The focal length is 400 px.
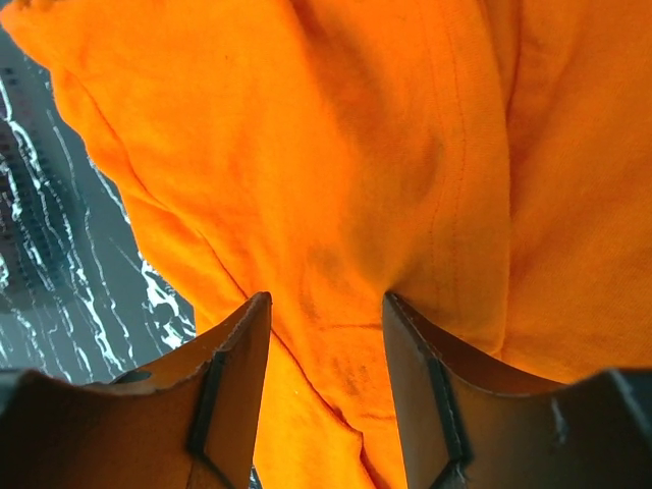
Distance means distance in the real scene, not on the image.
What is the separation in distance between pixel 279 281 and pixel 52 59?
141 millimetres

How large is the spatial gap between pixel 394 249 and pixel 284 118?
2.32 inches

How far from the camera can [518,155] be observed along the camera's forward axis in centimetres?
11.0

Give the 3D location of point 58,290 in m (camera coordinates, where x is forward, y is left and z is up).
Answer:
(0.325, 0.224, -0.035)

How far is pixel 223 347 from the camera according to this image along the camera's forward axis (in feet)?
0.300

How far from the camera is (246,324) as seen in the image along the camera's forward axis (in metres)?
0.108

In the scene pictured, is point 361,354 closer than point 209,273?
Yes

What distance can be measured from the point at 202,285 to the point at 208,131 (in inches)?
2.79

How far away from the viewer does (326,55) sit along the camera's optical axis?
0.122 m

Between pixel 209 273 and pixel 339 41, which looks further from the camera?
pixel 209 273

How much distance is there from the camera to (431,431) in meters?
0.079

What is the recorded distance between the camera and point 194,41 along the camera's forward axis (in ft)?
0.477

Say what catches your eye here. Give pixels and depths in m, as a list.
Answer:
- cloth (387, 153): 0.123 m

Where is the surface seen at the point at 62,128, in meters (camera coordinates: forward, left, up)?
(0.228, 0.154, 0.069)

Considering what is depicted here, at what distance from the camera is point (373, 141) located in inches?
4.87

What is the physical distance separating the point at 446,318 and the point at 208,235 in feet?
0.350

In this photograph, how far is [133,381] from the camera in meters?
0.069

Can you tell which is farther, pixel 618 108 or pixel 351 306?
pixel 351 306
